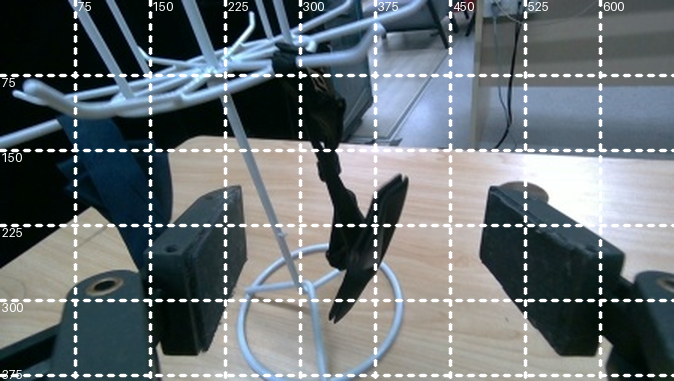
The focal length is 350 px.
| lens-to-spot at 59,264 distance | 40 centimetres |
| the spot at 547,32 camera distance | 115 centimetres |
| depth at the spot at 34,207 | 94 centimetres |
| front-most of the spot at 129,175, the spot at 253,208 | the spot at 129,175 |
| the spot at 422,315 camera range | 26 centimetres |
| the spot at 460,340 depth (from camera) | 24 centimetres |
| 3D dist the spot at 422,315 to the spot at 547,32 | 126 centimetres |
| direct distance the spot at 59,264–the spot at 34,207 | 75 centimetres |
